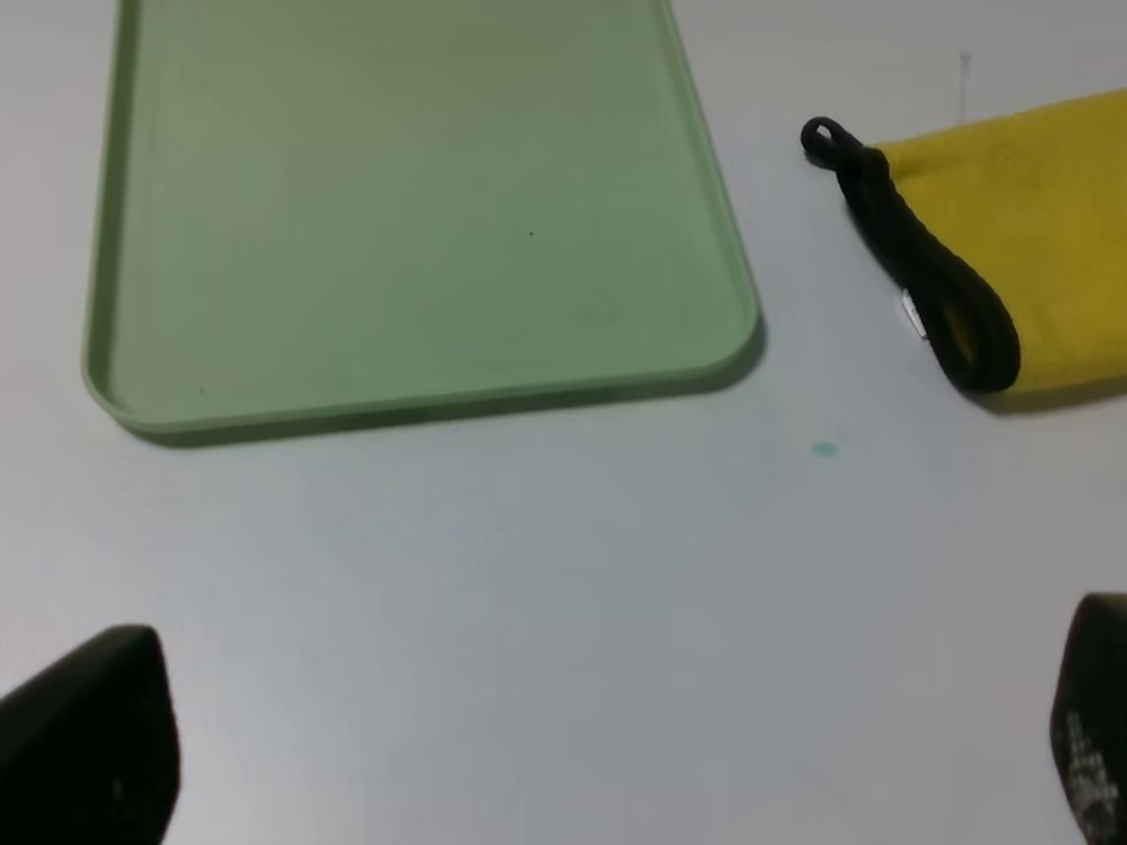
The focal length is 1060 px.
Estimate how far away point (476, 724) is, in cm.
35.7
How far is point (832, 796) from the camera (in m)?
0.35
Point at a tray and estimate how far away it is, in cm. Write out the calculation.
Pixel: (423, 404)
Endpoints: (99, 222), (735, 222)
Size in pixels = 735 - 99 = 636 px
True size ≈ 26.9 cm
Depth = focal length * true size / size in pixels = 1060 * 26.9 / 636 = 44.8 cm
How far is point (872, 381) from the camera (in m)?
0.44
